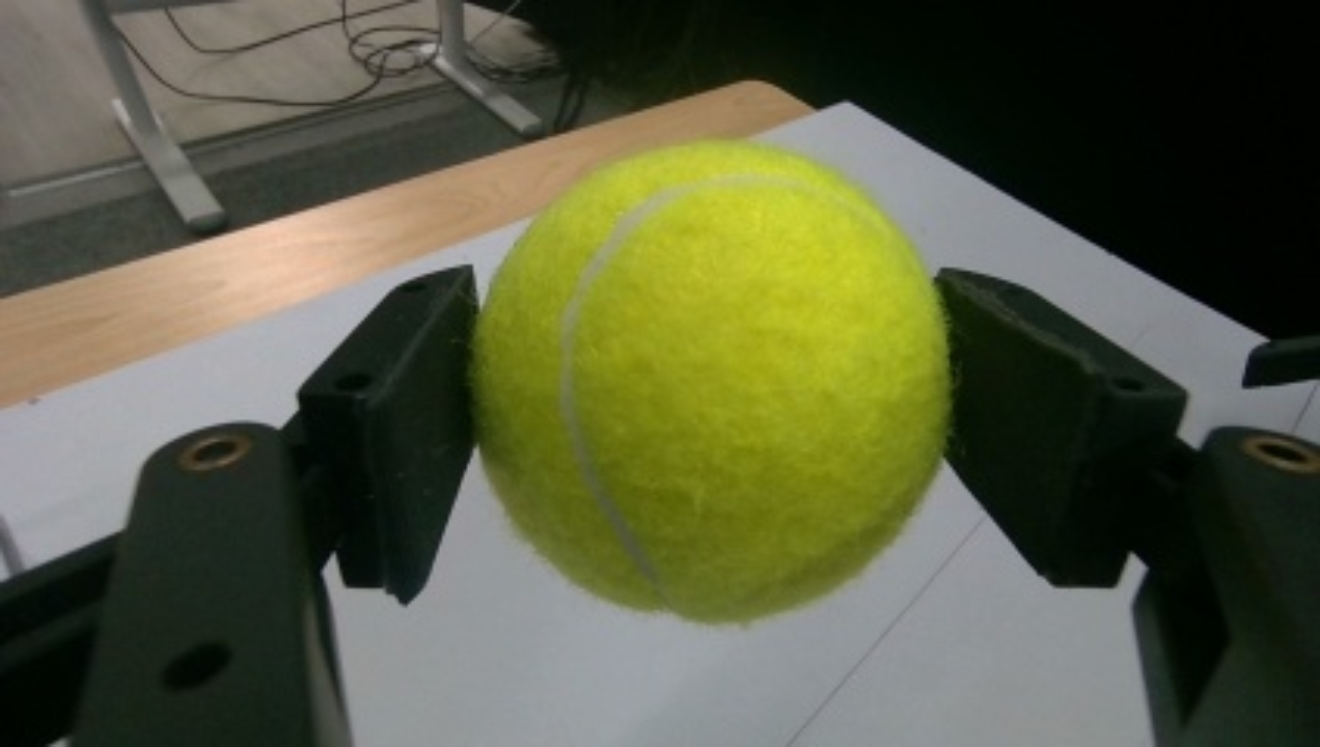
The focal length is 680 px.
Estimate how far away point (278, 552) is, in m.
0.060
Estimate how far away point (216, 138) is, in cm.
157.3
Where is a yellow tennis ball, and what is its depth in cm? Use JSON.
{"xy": [708, 375], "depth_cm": 8.0}
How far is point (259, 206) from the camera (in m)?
1.437
